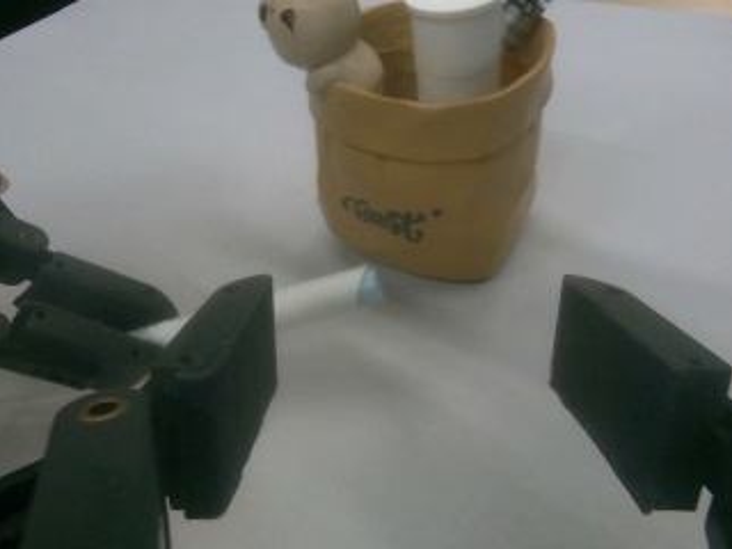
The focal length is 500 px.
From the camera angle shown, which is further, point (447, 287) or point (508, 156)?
point (447, 287)

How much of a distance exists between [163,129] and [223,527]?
0.239 metres

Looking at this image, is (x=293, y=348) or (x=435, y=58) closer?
(x=435, y=58)

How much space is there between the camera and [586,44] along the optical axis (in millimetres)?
294

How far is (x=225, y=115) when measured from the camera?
301 mm

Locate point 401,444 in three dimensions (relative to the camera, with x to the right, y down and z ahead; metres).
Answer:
(0.011, 0.053, 0.153)

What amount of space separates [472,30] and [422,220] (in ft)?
0.194

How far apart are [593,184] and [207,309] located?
188 mm

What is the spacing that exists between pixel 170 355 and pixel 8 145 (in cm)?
32.9

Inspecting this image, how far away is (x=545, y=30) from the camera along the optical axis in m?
0.147

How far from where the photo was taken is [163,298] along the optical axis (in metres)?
0.165

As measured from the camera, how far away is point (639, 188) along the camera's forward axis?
0.210 metres

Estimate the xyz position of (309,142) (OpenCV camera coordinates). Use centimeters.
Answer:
(-3.0, -7.1, 26.8)

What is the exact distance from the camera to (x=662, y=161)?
0.718 ft

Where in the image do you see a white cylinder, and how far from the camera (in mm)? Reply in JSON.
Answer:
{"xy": [451, 40], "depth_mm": 126}

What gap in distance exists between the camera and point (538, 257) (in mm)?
193

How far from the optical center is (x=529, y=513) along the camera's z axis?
13.5 cm

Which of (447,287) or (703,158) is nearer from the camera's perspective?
(447,287)
